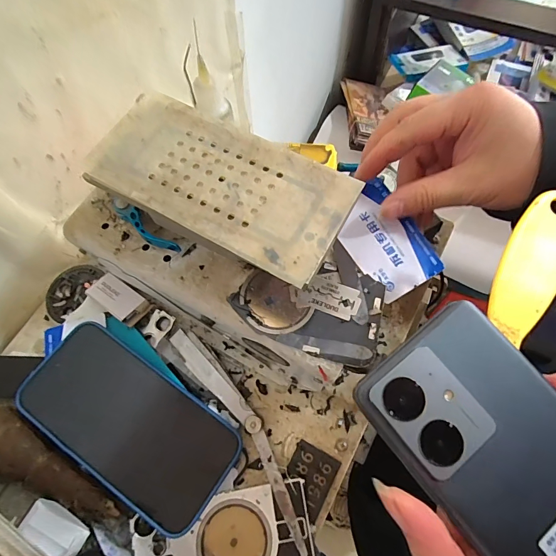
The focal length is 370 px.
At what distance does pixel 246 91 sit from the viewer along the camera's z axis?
609mm

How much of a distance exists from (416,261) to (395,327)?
0.082 m

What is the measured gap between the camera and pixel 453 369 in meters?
0.172

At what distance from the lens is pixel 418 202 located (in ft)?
0.805

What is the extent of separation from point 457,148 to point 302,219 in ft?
0.381

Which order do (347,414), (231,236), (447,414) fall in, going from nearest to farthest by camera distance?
(447,414)
(231,236)
(347,414)

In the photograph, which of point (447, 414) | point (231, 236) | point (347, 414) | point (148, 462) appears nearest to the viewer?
point (447, 414)

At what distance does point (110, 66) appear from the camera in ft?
1.210

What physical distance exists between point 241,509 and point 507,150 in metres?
0.300

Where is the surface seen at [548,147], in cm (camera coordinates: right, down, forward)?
(15.9, -7.7, 21.6)

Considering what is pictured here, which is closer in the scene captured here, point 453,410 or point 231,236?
point 453,410

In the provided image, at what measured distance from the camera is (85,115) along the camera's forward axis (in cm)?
36.8

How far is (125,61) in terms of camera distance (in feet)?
1.247

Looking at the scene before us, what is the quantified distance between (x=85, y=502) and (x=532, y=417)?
0.288 m

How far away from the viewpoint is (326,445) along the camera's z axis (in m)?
0.291

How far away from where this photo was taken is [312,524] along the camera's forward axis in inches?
10.48

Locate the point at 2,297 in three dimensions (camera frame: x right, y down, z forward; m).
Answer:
(-0.283, 0.020, 0.380)

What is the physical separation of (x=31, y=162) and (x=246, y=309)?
0.262 meters

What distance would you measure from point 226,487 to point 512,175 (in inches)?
11.36

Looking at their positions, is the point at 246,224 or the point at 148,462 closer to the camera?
the point at 246,224

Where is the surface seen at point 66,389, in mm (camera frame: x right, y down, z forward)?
(-161, 85, 281)

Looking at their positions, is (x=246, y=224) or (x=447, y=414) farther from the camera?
(x=246, y=224)

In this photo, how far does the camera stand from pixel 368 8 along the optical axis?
2.853 feet
